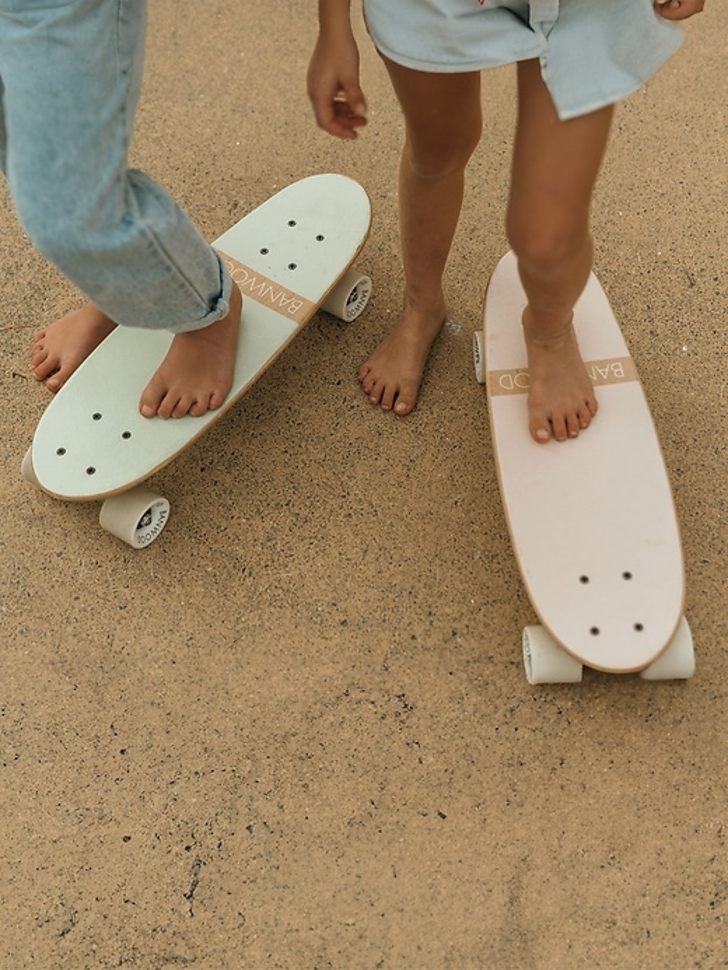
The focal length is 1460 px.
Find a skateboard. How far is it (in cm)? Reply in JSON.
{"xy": [584, 505], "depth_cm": 155.8}
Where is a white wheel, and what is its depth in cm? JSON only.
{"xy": [135, 515], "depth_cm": 161.6}
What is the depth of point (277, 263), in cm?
175.2
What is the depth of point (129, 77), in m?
1.368
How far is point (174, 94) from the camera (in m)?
2.028
